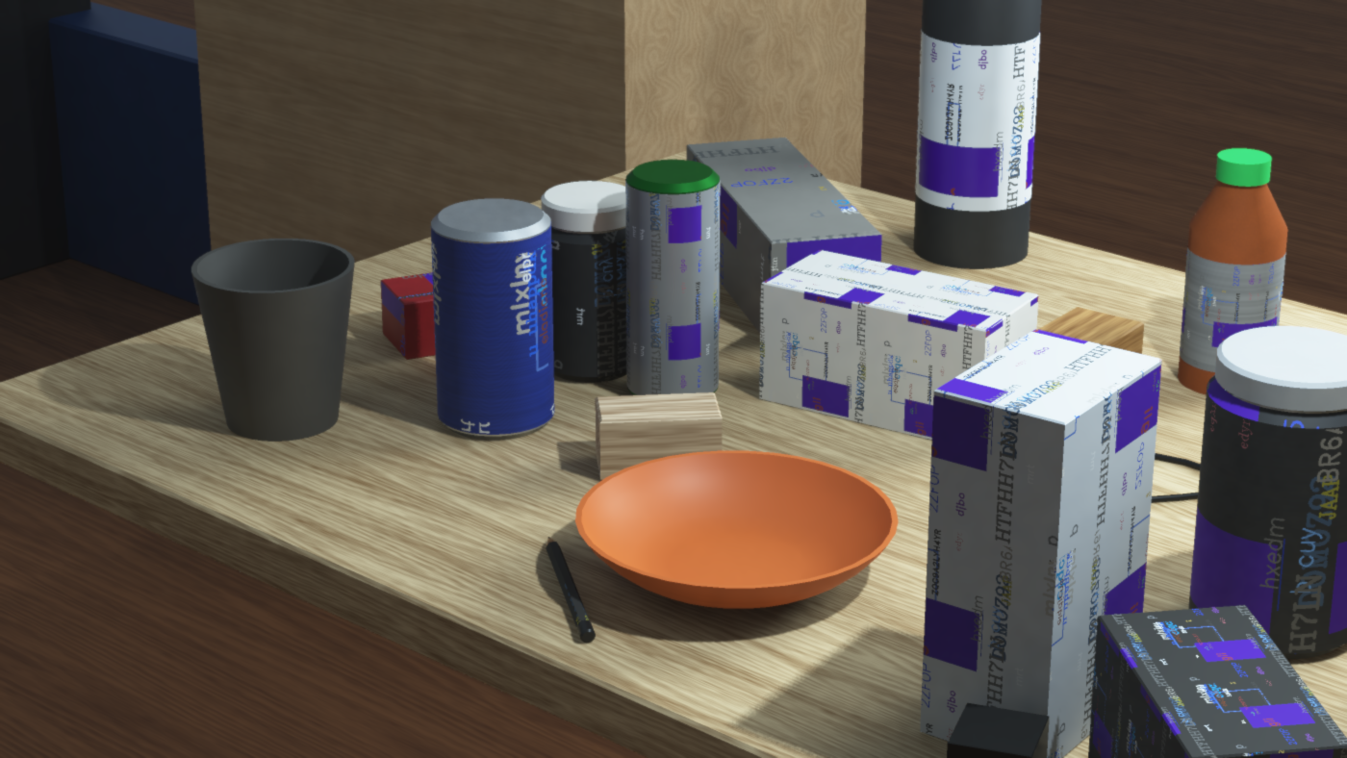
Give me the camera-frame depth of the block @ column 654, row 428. Around 4.7 feet.
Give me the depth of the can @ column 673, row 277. Around 4.9 feet.
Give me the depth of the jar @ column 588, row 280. Around 5.0 feet.
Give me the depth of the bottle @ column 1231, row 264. Around 4.9 feet.
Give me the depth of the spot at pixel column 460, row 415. Around 4.8 feet.
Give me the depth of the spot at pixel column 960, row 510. Around 3.7 feet.
